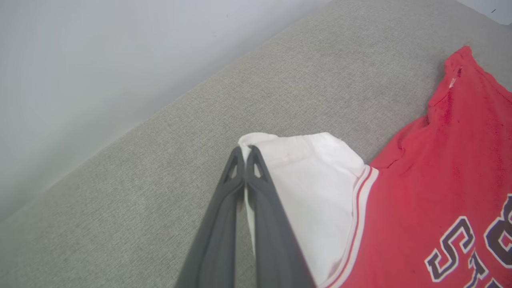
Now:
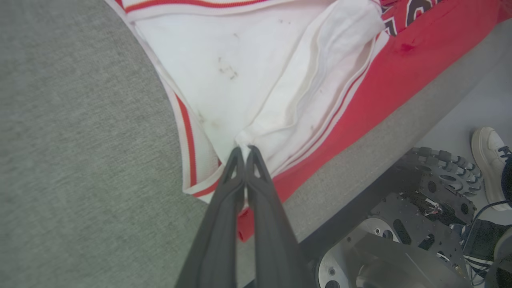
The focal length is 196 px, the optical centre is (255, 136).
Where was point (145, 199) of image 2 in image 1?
out of view
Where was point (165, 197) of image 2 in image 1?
out of view
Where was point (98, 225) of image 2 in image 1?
out of view
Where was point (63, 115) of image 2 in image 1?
out of view
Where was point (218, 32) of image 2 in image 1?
out of view
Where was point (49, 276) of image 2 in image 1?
out of view
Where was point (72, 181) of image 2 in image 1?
out of view
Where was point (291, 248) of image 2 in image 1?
on the gripper
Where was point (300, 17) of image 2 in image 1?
out of view
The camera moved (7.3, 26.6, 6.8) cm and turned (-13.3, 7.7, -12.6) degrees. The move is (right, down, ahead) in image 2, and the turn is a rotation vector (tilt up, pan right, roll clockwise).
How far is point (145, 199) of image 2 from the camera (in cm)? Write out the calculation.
Match in image 1: out of view, so can't triangulate
Estimated depth ≈ 11.3 cm
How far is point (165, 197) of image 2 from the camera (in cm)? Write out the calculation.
Match in image 1: out of view, so can't triangulate
Estimated depth ≈ 11.6 cm
